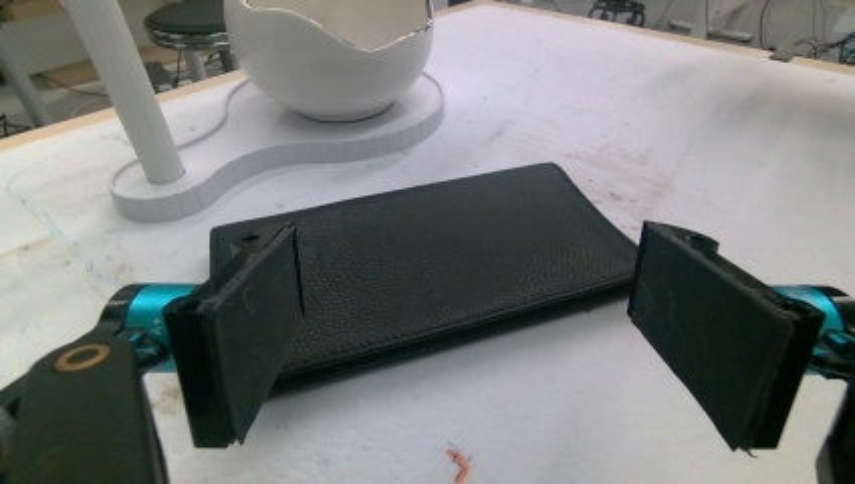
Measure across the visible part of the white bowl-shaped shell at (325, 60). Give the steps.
Actual span ≈ 11.6 cm
Endpoints: (240, 60), (426, 60)
Span in pixels = 426 − 240 = 186 px
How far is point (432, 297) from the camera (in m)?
0.179
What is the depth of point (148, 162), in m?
0.241
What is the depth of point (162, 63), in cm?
204.9
